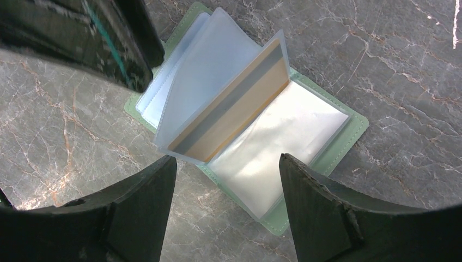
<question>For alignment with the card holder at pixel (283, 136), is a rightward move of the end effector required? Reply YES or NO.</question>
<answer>YES</answer>
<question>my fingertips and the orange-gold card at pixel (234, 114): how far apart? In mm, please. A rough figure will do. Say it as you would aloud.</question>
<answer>twenty-eight millimetres</answer>
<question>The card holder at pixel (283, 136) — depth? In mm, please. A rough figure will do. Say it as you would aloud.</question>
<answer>one hundred sixty-eight millimetres</answer>
